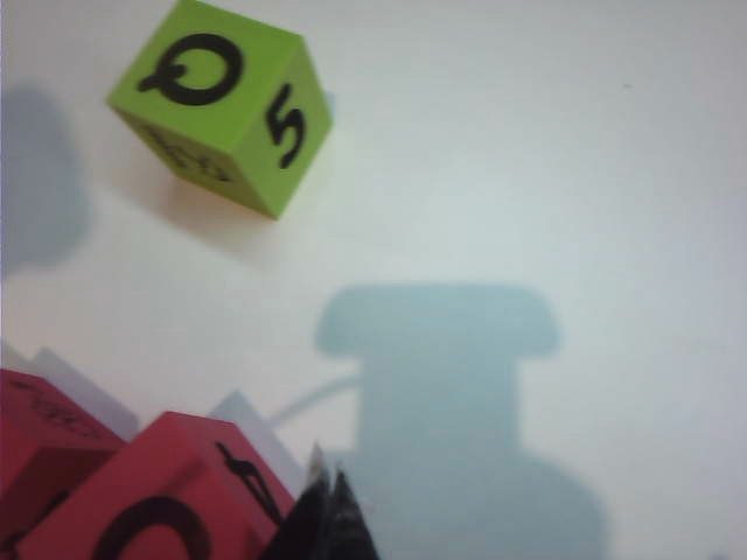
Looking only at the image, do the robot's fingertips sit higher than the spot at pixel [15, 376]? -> no
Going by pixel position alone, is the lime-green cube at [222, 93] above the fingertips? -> yes
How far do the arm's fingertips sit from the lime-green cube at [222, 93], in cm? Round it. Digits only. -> 13
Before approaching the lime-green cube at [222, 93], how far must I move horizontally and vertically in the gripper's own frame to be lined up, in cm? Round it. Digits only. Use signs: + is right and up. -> (-5, 4)
